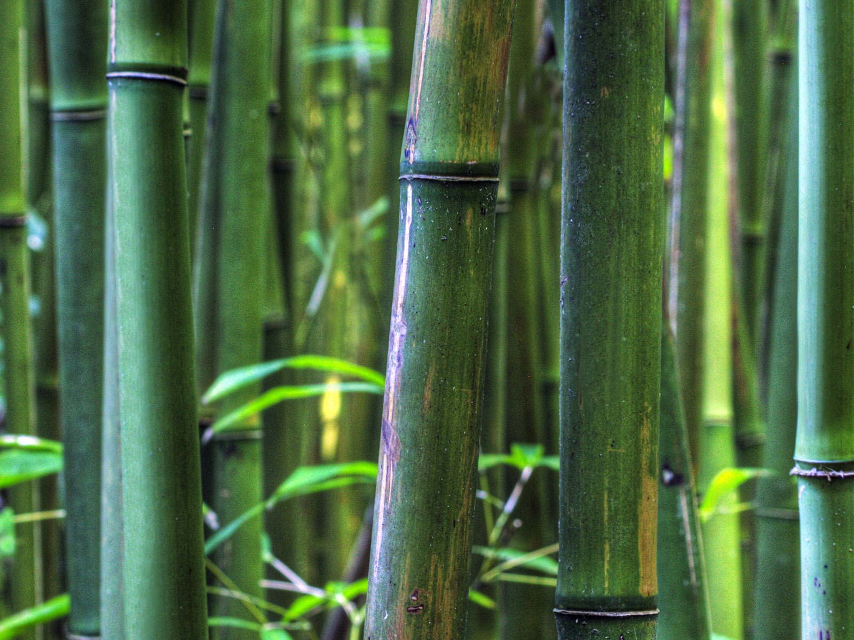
Q1. How long is the bamboo node ring located at [606, 614] at its longest point? [inches] A rough figure will do. Say it as you would aloud.
A1. Two inches.

Q2. Which of the bamboo node ring located at [606, 614] or the bamboo leaf located at [287, 362] is the shorter distance from the camera?
A2. The bamboo node ring.

